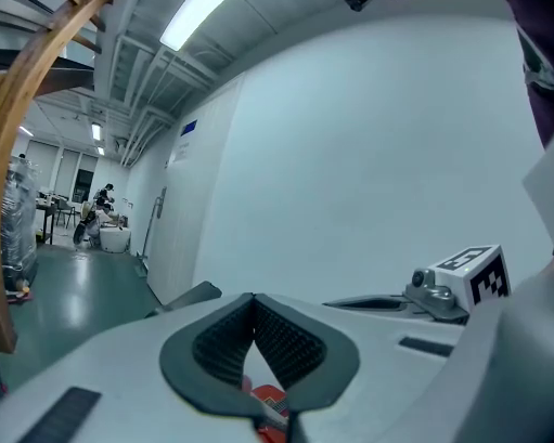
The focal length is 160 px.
From the lens, point <189, 276> is about forty inches away.
The distance from the camera to point <179, 248> comes out to forty-four inches.
The camera sees point <230, 144> at a depth of thirty-eight inches.
The camera depth at point <246, 272> is thirty inches.
Point <143, 279> has a depth from the camera of sixty-two inches.
Point <146, 169> is at a depth of one hundred three inches.
The direct distance between point <160, 138> and point <143, 279> works out to ninety-nine inches.
